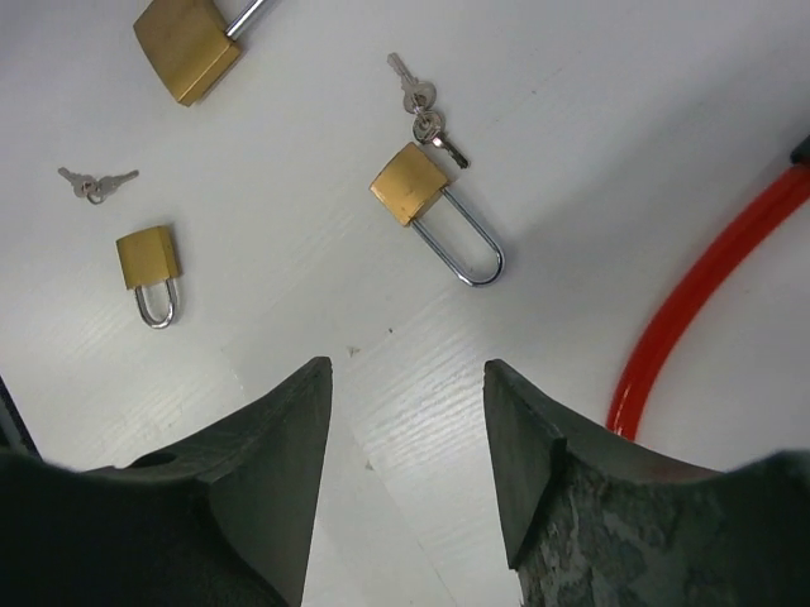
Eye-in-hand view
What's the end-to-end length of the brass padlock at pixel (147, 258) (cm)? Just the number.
5.8
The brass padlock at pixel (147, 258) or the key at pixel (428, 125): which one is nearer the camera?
key
